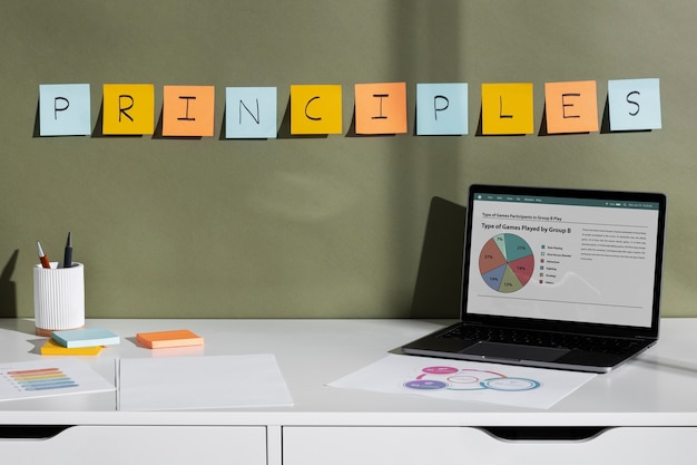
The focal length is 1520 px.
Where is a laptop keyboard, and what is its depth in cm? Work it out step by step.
Position in the image: (542, 338)
Opposite edges: (440, 336), (636, 345)
Apparent size = √((636 − 440)² + (345 − 336)²) = 196 px
Real size ≈ 27.5 cm
Distance from the camera = focal length × real size / apparent size = 1520 × 27.5 / 196 = 213.3 cm
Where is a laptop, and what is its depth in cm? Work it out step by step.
Position in the image: (556, 278)
Opposite edges: (402, 347), (663, 242)
Apparent size = √((663 − 402)² + (347 − 242)²) = 281 px
Real size ≈ 40.1 cm
Distance from the camera = focal length × real size / apparent size = 1520 × 40.1 / 281 = 216.9 cm
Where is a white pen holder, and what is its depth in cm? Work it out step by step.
Position in the image: (58, 298)
Opposite edges: (49, 335), (62, 268)
Apparent size = √((62 − 49)² + (335 − 268)²) = 68 px
Real size ≈ 9.8 cm
Distance from the camera = focal length × real size / apparent size = 1520 × 9.8 / 68 = 219.1 cm
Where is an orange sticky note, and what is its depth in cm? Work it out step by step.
Position in the image: (381, 108)
Opposite edges: (362, 133), (400, 83)
Apparent size = √((400 − 362)² + (133 − 83)²) = 63 px
Real size ≈ 9.5 cm
Distance from the camera = focal length × real size / apparent size = 1520 × 9.5 / 63 = 229.2 cm
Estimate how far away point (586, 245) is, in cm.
217.7
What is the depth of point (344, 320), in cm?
232.4
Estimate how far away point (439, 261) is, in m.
2.33
